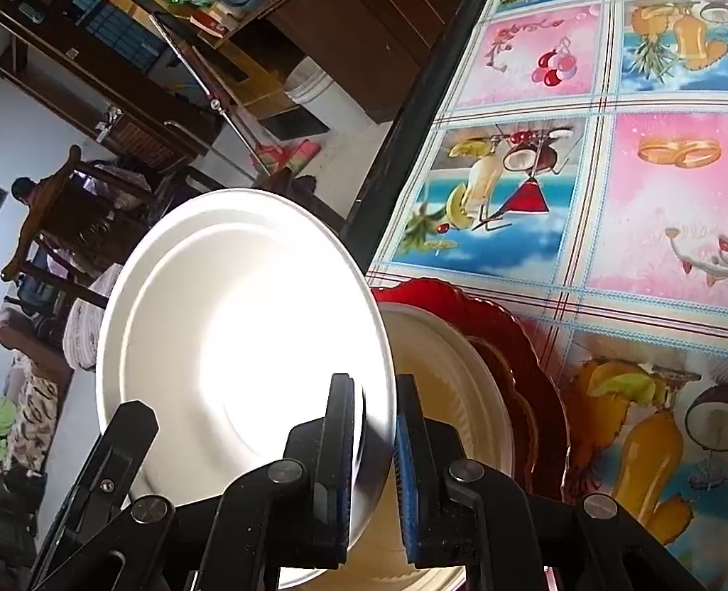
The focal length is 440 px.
The spot at pixel (x=577, y=100) — depth (m)? The spot at pixel (x=577, y=100) sits about 0.256m away.
Let me know the depth of the spot at pixel (x=495, y=504). Answer in m. I'd say 0.072m.
Estimate the camera's range to the spot at pixel (x=623, y=125). Answer in m. 0.223m or so.
Is it the spot at pixel (x=601, y=370) or the spot at pixel (x=17, y=117) that's closer to the camera? The spot at pixel (x=601, y=370) is nearer the lens.
Looking at this photo, is the spot at pixel (x=57, y=499) or the spot at pixel (x=551, y=228) farther from where the picture was taken? The spot at pixel (x=57, y=499) is farther.
